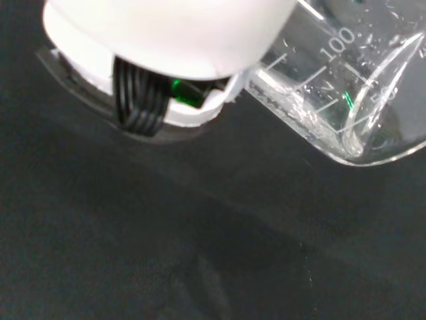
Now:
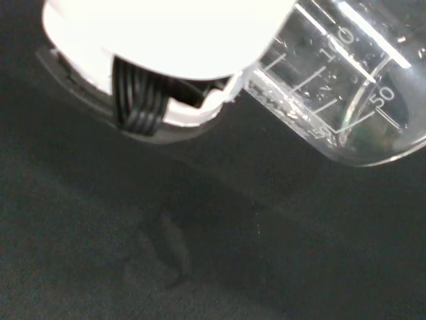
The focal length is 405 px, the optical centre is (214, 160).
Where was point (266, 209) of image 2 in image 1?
[317, 252]
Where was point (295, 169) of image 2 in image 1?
[349, 206]
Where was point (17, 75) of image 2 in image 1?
[59, 120]
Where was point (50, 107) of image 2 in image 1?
[88, 149]
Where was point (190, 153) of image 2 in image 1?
[227, 190]
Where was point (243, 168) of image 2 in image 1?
[287, 205]
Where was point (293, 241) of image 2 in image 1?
[354, 290]
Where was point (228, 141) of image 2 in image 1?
[268, 176]
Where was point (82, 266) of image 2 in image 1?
[113, 313]
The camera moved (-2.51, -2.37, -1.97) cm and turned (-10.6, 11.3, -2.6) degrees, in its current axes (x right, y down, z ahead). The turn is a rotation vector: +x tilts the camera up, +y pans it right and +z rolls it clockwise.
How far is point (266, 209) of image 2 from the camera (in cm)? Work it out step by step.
Same point in image 1: (317, 252)
Lens distortion: small
With the camera's turn undone = (317, 252) rotated by (10.6, -11.3, 2.6) degrees = (231, 176)
Shift in x = 231 − 266 = -35 px
Pixels from centre = 231 − 214 = 17 px
Depth = (focal length × move right − pixels from centre × move ahead) / shift = (405 × (-2.51) − 17 × (-1.97)) / (-35) = (-1016.55 − (-33.49)) / (-35) = -983.06 / (-35) = 28.1 cm
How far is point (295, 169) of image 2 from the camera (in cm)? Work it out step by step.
Same point in image 1: (349, 206)
Lens distortion: small
With the camera's turn undone = (349, 206) rotated by (10.6, -11.3, 2.6) degrees = (264, 134)
Shift in y = 134 − 169 = -35 px
Pixels from centre = 134 − 160 = -26 px
Depth = (focal length × move down − pixels from centre × move ahead) / shift = (405 × (-2.37) − (-26) × (-1.97)) / (-35) = (-959.85 − 51.22) / (-35) = -1011.07 / (-35) = 28.9 cm
